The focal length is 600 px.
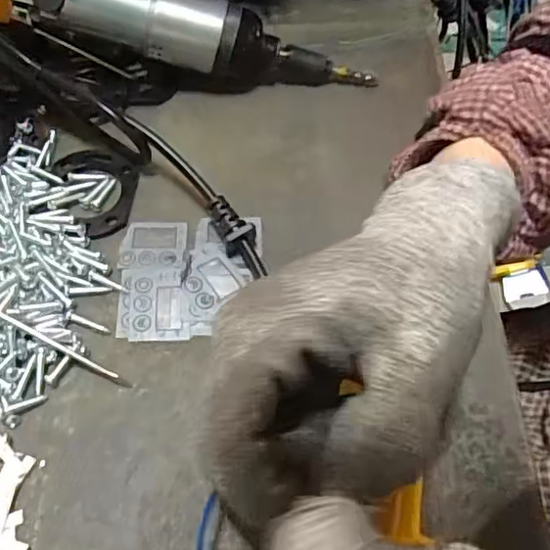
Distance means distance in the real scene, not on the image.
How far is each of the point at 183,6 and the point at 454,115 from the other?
167 millimetres

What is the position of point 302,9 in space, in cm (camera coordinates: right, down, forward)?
(1.6, -18.1, 41.4)

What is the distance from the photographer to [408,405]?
6.73 inches

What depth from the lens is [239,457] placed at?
6.47 inches

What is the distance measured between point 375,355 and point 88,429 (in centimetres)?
13.9

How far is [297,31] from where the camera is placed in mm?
398

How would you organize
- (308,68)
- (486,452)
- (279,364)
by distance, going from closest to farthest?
1. (279,364)
2. (486,452)
3. (308,68)

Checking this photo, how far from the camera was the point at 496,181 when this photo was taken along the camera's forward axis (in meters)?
0.236

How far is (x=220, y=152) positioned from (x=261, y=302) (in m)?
0.171

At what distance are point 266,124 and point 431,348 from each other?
0.682 feet

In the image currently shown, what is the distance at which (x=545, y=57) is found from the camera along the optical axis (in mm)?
309

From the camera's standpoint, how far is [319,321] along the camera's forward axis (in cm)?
18.3

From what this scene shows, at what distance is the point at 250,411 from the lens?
16.7cm

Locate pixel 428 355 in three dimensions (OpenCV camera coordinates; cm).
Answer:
(4.3, 2.3, 18.2)

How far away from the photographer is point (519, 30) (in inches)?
13.71

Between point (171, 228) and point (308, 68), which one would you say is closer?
point (171, 228)

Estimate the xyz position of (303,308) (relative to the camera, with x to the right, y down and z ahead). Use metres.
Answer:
(0.007, 0.010, 0.183)

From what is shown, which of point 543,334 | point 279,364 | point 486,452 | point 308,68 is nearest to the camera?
point 279,364

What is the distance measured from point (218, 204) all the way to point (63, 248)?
0.081 meters

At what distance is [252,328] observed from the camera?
0.178 metres

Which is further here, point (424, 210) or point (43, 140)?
point (43, 140)

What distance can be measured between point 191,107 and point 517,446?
0.247 metres

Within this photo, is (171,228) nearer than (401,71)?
Yes
